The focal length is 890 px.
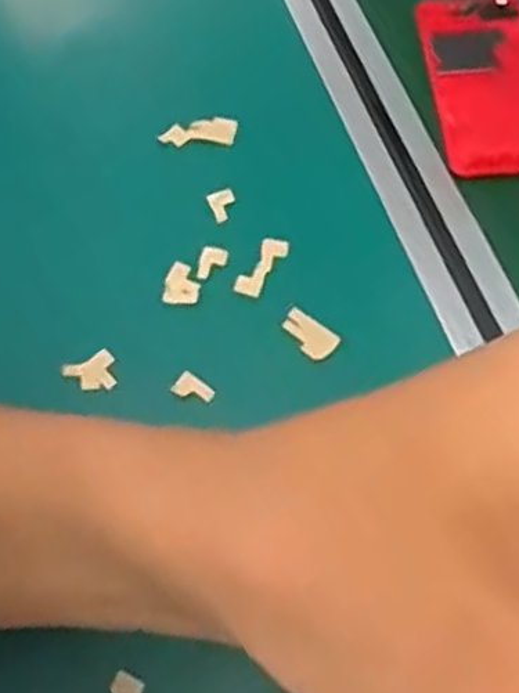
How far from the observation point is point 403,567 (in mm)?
156

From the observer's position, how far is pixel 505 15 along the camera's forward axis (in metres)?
0.497

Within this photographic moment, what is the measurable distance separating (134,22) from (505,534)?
657mm

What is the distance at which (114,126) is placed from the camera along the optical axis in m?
0.798

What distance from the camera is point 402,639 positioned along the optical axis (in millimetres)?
151

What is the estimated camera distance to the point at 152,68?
0.758 metres

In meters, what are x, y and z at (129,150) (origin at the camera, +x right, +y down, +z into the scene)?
(-0.123, -0.187, 0.820)

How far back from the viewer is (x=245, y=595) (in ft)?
0.546

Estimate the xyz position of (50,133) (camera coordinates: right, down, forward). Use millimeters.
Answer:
(-192, -195, 787)

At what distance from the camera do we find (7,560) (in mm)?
248

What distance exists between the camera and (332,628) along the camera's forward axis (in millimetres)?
158

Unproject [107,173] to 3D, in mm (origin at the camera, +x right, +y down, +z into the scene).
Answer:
(-145, -165, 827)

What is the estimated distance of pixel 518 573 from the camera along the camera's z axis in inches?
5.82
